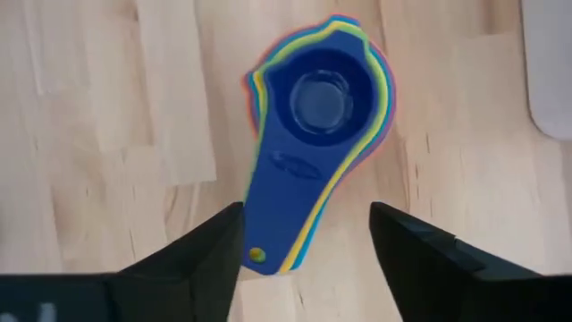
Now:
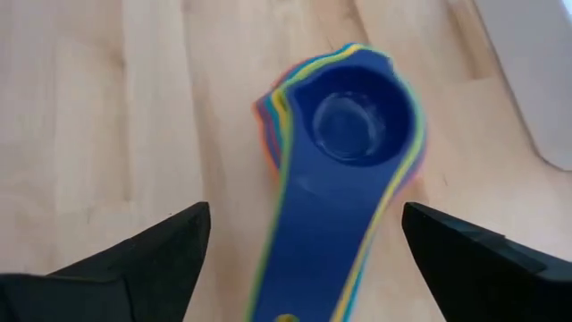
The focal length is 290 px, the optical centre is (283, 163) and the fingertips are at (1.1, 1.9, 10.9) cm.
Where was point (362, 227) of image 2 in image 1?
[315, 196]
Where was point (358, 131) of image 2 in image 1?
[331, 106]
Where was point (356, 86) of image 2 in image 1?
[331, 65]
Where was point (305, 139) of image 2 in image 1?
[275, 119]
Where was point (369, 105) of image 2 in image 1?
[342, 83]
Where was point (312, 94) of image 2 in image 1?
[289, 74]
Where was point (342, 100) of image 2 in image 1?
[319, 77]
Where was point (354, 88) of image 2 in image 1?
[330, 67]
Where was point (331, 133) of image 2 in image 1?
[305, 108]
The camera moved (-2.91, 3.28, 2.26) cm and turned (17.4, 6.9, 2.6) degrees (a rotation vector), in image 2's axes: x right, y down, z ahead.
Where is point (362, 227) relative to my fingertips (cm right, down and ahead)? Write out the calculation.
Same point in image 1: (315, 196)
Lens distortion: small
Without the rotation = (315, 196) rotated by (-17.4, -6.9, -2.6) degrees = (285, 290)
Shift in x = 285 - 362 = -77 px
Pixels from centre = 285 - 283 = 2 px
Depth = (focal length * move right - pixels from centre * move ahead) / shift = (290 * (-2.91) - 2 * 2.26) / (-77) = (-843.9 - 4.52) / (-77) = -848.42 / (-77) = 11.0 cm
Right of the camera = (x - centre x) * depth / focal length = (362 - 283) * 11.0 / 290 = 3.0 cm
Down from the camera = (y - centre y) * depth / focal length = (227 - 163) * 11.0 / 290 = 2.4 cm
Offset = (right, down, depth) - fingertips = (3.0, 2.4, 11.0) - (1.1, 1.9, 10.9) = (1.9, 0.5, 0.1) cm
Between the fingers? yes
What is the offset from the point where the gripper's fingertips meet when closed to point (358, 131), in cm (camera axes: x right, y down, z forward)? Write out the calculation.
Same point in image 1: (331, 106)
Lens distortion: small
Without the rotation = (331, 106) rotated by (-17.4, -6.9, -2.6) degrees = (294, 194)
Shift in x = 294 - 358 = -64 px
Pixels from centre = 294 - 283 = 11 px
Depth = (focal length * move right - pixels from centre * move ahead) / shift = (290 * (-2.91) - 11 * 2.26) / (-64) = (-843.9 - 24.86) / (-64) = -868.76 / (-64) = 13.6 cm
Right of the camera = (x - centre x) * depth / focal length = (358 - 283) * 13.6 / 290 = 3.5 cm
Down from the camera = (y - centre y) * depth / focal length = (131 - 163) * 13.6 / 290 = -1.5 cm
Offset = (right, down, depth) - fingertips = (3.5, -1.5, 13.6) - (1.1, 1.9, 10.9) = (2.4, -3.4, 2.7) cm
Between the fingers? no
